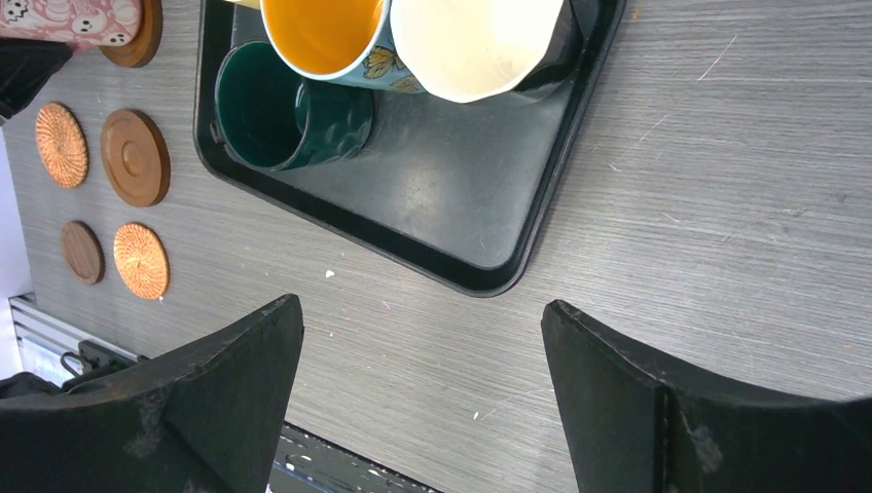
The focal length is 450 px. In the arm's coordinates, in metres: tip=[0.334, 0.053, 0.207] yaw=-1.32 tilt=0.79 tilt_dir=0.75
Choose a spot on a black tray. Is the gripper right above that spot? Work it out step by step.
Black tray: at (440, 195)
Going straight down, the gripper lands at: (534, 232)
Offset right in the image ≈ -0.080 m
Offset up in the image ≈ 0.021 m
Image right, in the arm's axes = (cos(yaw), sin(yaw)) = (cos(-1.32), sin(-1.32)) = (0.248, -0.969)
Image up, in the arm's axes = (-sin(yaw), cos(yaw)) = (0.969, 0.248)
Move = offset right × image right + offset up × image up = -0.080 × (0.248, -0.969) + 0.021 × (0.969, 0.248) = (0.001, 0.083) m
Target = tip + move = (0.334, 0.053) + (0.001, 0.083) = (0.335, 0.136) m
Distance to move = √(0.001² + 0.083²) = 0.083 m
Lined up (within 0.02 m)? 0.083 ≥ 0.02, so no
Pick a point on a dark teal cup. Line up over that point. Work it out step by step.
Dark teal cup: at (280, 130)
Going straight down, the gripper lands at: (534, 232)
Offset right in the image ≈ -0.213 m
Offset up in the image ≈ 0.072 m
Image right, in the arm's axes = (cos(yaw), sin(yaw)) = (cos(-1.32), sin(-1.32)) = (0.248, -0.969)
Image up, in the arm's axes = (-sin(yaw), cos(yaw)) = (0.969, 0.248)
Move = offset right × image right + offset up × image up = -0.213 × (0.248, -0.969) + 0.072 × (0.969, 0.248) = (0.017, 0.224) m
Target = tip + move = (0.334, 0.053) + (0.017, 0.224) = (0.351, 0.277) m
Distance to move = √(0.017² + 0.224²) = 0.225 m
Already lined up (within 0.02 m)? 0.225 ≥ 0.02, so no
